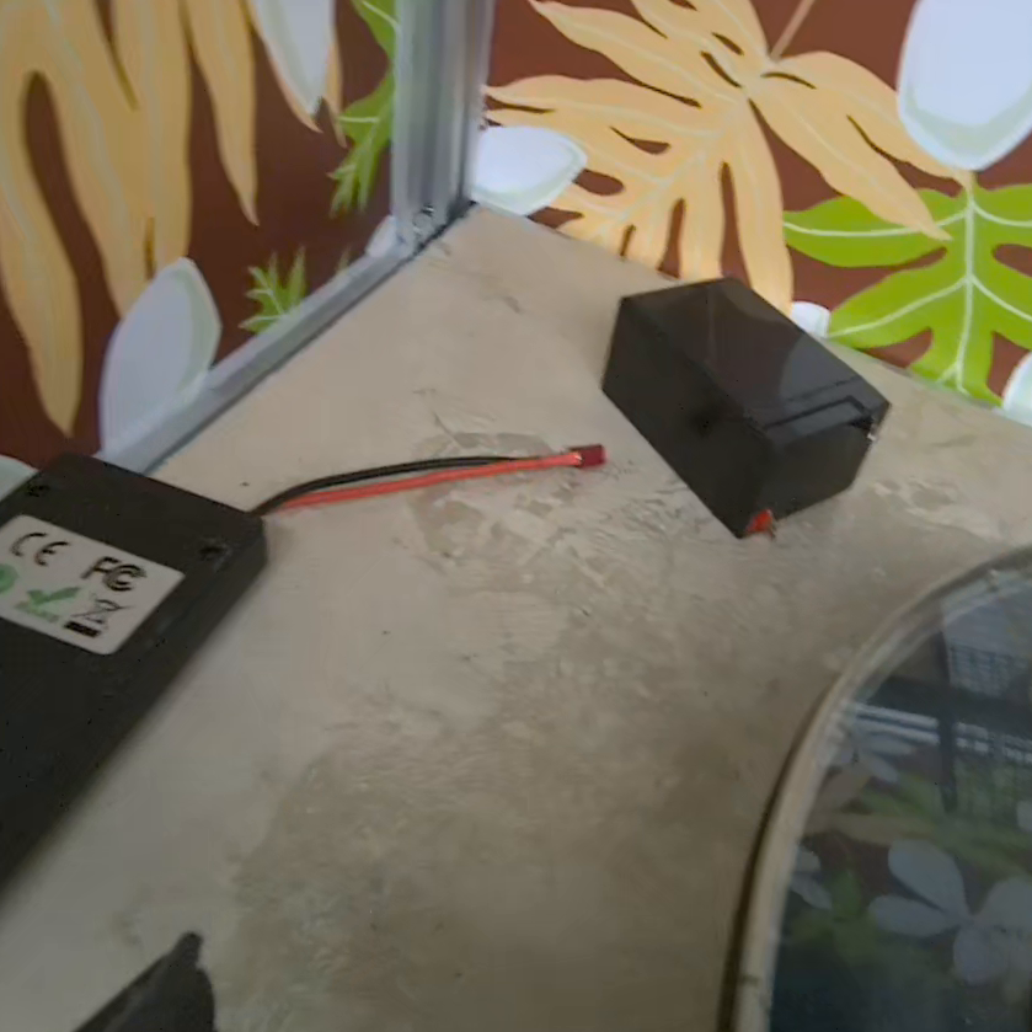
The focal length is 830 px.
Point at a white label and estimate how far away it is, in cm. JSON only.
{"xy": [39, 573], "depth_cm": 22.1}
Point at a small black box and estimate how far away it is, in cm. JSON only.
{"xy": [753, 410], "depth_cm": 31.3}
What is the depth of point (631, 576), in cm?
30.5
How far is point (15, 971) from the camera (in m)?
0.18
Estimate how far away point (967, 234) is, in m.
0.44
